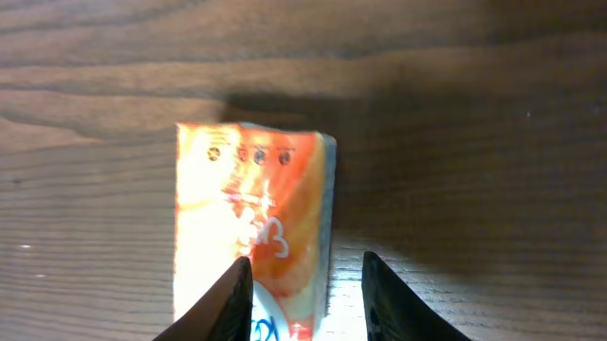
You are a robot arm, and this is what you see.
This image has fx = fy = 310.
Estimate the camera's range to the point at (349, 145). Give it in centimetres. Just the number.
11.2

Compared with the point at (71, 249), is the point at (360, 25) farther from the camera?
no

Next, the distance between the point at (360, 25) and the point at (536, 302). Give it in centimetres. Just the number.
10.9

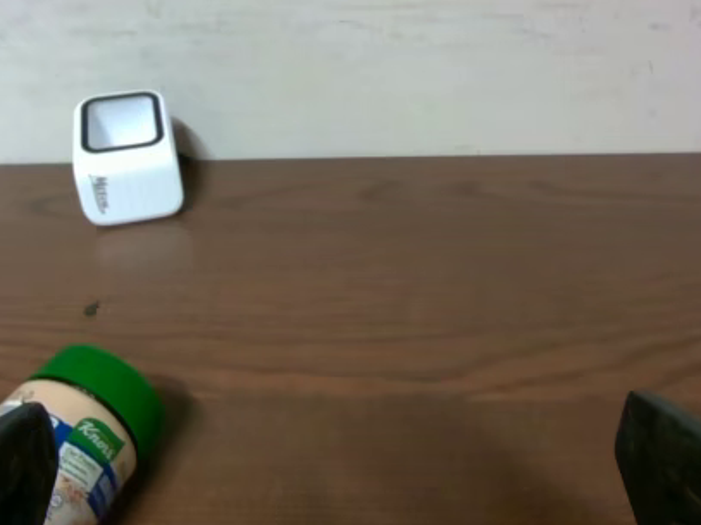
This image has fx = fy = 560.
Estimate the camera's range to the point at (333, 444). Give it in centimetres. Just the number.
29.4

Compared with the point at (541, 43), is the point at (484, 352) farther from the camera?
no

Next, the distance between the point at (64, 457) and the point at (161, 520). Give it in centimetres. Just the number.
6.2

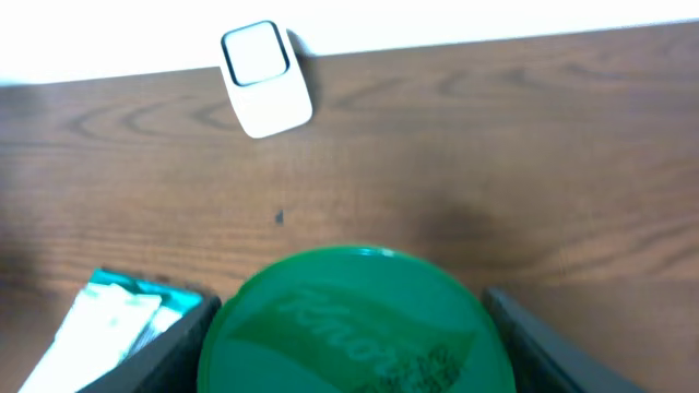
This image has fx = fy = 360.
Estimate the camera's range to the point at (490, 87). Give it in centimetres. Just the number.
45.2

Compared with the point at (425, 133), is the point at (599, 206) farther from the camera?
no

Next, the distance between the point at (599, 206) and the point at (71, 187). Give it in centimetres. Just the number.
61.9

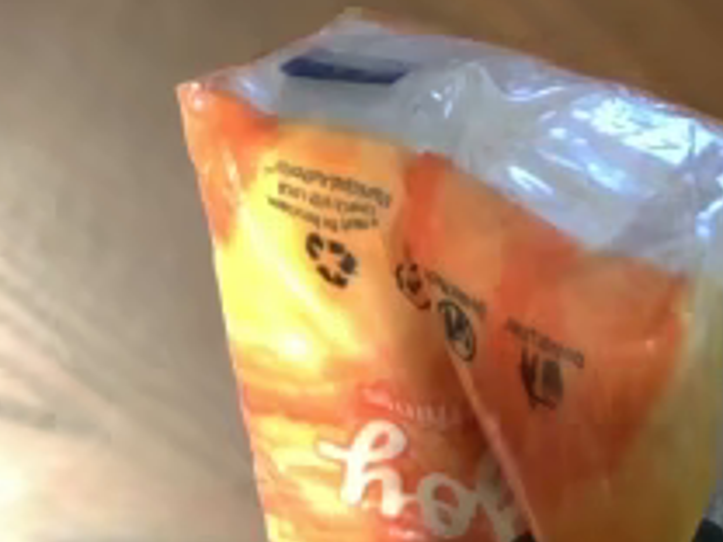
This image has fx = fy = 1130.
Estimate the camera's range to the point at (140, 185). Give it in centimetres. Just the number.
38.3

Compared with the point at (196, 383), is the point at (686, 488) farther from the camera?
no

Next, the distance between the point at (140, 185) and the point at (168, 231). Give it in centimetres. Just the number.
1.7

